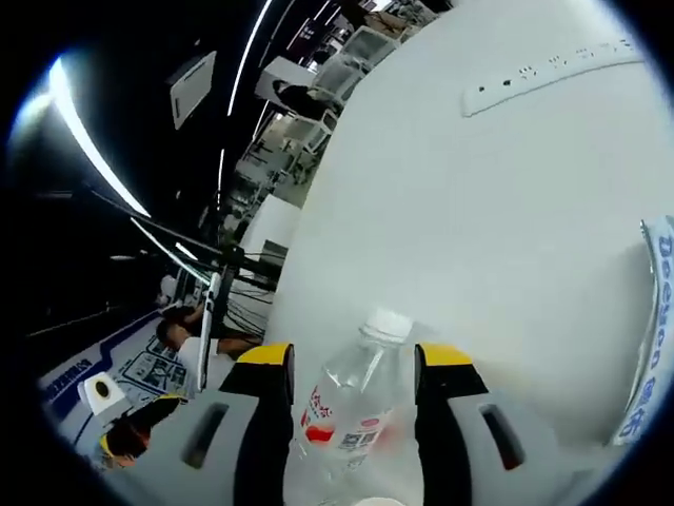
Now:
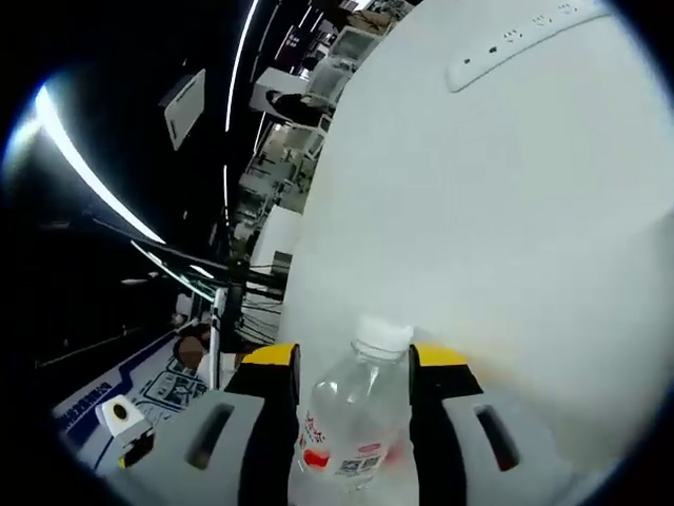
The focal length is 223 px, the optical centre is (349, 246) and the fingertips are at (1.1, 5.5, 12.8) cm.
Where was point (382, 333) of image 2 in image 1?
[387, 318]
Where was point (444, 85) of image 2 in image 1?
[458, 109]
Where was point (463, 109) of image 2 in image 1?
[475, 133]
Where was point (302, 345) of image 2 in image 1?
[296, 344]
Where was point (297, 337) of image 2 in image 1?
[290, 331]
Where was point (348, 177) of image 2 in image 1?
[353, 182]
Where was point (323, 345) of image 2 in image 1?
[320, 344]
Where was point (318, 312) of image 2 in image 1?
[315, 308]
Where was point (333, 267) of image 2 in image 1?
[332, 266]
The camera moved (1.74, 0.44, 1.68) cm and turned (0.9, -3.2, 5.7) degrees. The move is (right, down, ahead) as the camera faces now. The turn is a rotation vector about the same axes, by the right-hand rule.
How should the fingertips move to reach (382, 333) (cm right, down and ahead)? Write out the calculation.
Match in image 1: (387, 318)
Lens distortion: small
Without the rotation = (387, 318) rotated by (-0.9, 3.2, -5.7) degrees = (407, 318)
Parallax in x = 407 − 382 = 25 px
Pixels from centre = 407 − 349 = 58 px
Depth = (focal length × move right − pixels from centre × move ahead) ÷ parallax = (223 × 1.74 − 58 × 1.68) ÷ 25 = (388.02 − 97.44) ÷ 25 = 290.58 ÷ 25 = 11.6 cm
Right of the camera ≈ 1.8 cm
Down from the camera ≈ 4.9 cm
From the fingertips = (right, down, depth) − fingertips = (1.8, 4.9, 11.6) − (1.1, 5.5, 12.8) = (0.7, -0.6, -1.2) cm
Between the fingers? yes
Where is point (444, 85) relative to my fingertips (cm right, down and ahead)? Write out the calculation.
Match in image 1: (458, 109)
Lens distortion: too large to triangulate
Depth by eye ≈ 16.9 cm
Right of the camera ≈ 9.8 cm
Down from the camera ≈ -16.5 cm
From the fingertips = (right, down, depth) − fingertips = (9.8, -16.5, 16.9) − (1.1, 5.5, 12.8) = (8.7, -22.0, 4.1) cm
Between the fingers? no
